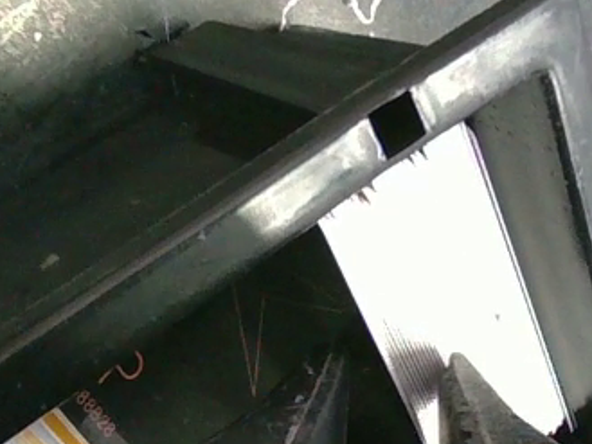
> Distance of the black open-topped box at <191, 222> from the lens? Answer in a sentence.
The camera is separated from the black open-topped box at <191, 222> by 95 millimetres.
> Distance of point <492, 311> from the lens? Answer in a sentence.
The camera is separated from point <492, 311> by 140 millimetres.
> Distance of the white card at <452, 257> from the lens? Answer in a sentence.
The camera is separated from the white card at <452, 257> by 132 millimetres.
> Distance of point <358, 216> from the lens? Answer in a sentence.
The camera is separated from point <358, 216> by 119 millimetres.
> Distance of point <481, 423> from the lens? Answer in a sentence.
The camera is separated from point <481, 423> by 99 millimetres.
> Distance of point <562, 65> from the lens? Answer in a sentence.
The camera is separated from point <562, 65> by 112 millimetres.
